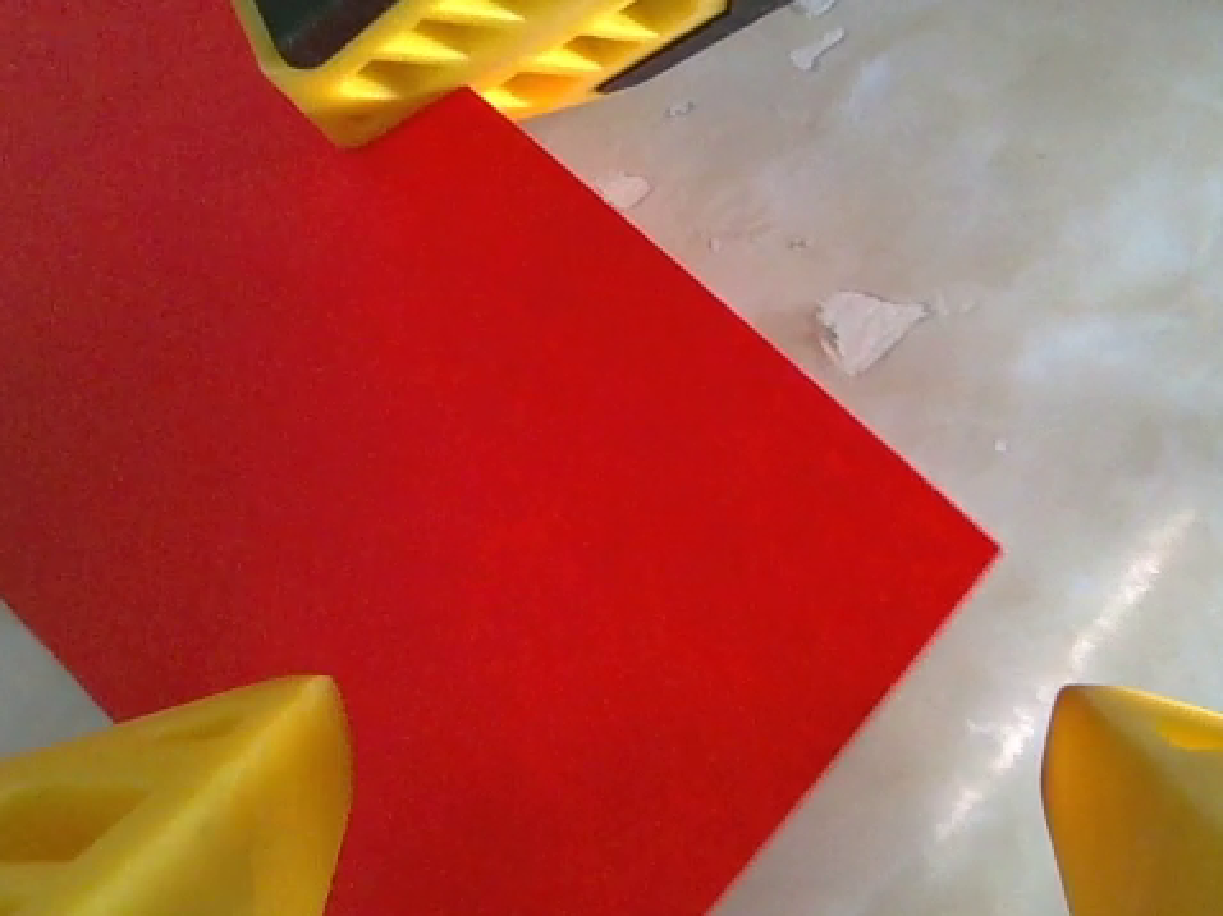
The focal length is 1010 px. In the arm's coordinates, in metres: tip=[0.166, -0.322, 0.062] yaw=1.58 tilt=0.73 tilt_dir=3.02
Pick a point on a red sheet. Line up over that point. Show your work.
Red sheet: pixel (533, 446)
Going straight down, the gripper lands at: (656, 704)
Offset right in the picture ≈ -0.018 m
Offset up in the picture ≈ 0.031 m
Picture right, in the arm's axes = (cos(yaw), sin(yaw)) = (cos(1.58), sin(1.58)) = (-0.009, 1.000)
Picture up, in the arm's axes = (-sin(yaw), cos(yaw)) = (-1.000, -0.009)
Move = offset right × picture right + offset up × picture up = -0.018 × (-0.009, 1.000) + 0.031 × (-1.000, -0.009) = (-0.031, -0.018) m
New position = tip + move = (0.166, -0.322) + (-0.031, -0.018) = (0.135, -0.340) m
Length of the move = √((-0.031)² + (-0.018)²) = 0.036 m
Lined up before moving (within 0.02 m)? 0.036 ≥ 0.02, so no
